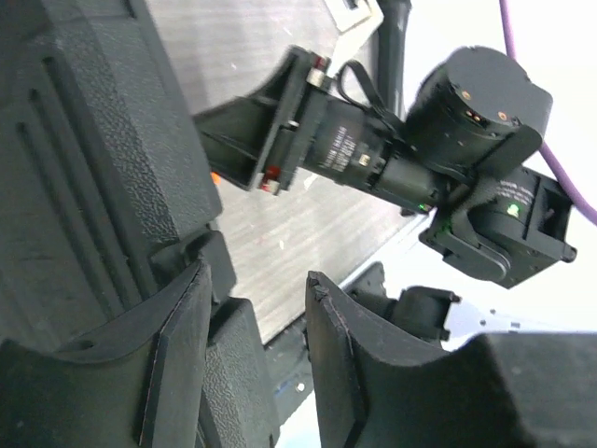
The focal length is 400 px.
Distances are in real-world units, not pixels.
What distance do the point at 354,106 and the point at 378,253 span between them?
39.5 centimetres

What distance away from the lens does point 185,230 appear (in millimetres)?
167

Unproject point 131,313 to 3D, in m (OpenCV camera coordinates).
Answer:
(-0.039, 0.021, 0.090)

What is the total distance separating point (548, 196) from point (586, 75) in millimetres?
392

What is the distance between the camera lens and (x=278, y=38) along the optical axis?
0.429 meters

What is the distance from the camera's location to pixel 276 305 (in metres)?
0.464

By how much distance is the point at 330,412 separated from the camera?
0.295 feet

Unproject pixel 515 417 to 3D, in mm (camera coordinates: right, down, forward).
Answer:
(17, 15, 33)

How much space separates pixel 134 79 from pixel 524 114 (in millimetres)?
200

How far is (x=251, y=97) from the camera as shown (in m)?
0.268

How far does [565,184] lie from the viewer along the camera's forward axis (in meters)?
0.295

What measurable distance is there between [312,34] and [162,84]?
363 mm

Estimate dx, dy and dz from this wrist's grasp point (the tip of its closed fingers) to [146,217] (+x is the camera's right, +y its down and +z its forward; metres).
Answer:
(-0.047, -0.021, 0.011)

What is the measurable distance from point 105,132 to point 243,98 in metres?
0.138

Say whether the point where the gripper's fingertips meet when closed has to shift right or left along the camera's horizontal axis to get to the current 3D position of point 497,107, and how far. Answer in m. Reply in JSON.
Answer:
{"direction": "right", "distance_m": 0.121}

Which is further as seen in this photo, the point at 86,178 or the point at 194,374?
the point at 86,178

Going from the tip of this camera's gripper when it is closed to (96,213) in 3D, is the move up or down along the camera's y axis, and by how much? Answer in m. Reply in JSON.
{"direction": "up", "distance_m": 0.023}

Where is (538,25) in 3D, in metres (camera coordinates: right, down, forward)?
(0.330, -0.274, 0.580)

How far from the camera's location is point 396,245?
70.3 cm

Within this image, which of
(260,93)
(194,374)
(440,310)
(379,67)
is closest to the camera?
(194,374)

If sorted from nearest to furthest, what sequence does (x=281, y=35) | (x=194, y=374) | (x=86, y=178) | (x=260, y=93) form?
(x=194, y=374) < (x=86, y=178) < (x=260, y=93) < (x=281, y=35)

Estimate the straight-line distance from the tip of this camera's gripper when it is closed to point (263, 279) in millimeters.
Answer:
298

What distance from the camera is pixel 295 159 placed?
0.275 metres

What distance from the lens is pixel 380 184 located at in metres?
0.292

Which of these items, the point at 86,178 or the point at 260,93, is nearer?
the point at 86,178

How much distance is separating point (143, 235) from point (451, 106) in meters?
0.176

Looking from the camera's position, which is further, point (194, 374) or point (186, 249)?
point (186, 249)
